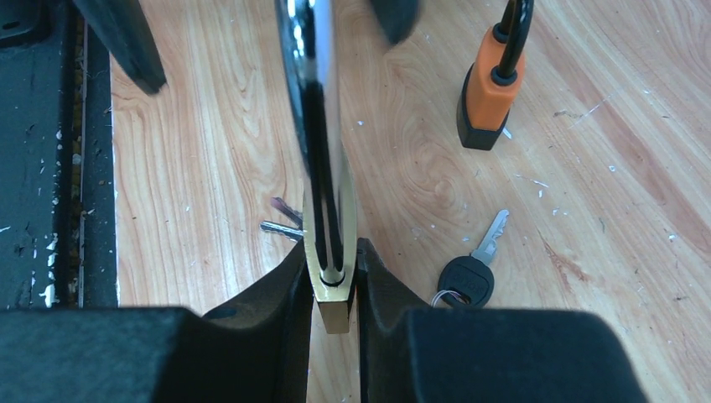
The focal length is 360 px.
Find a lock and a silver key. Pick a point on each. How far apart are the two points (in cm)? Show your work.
Lock: at (497, 70), depth ~ 15.1 cm
Silver key: at (485, 252), depth ~ 16.5 cm
Difference across the image ~ 7.8 cm
Depth difference = 16.5 - 15.1 = 1.4 cm
Distance = sqrt(difference across the image**2 + depth difference**2) = sqrt(7.8**2 + 1.4**2) = 7.9 cm
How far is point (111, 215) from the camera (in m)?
0.208
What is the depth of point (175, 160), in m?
0.199
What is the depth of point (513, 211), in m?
0.174
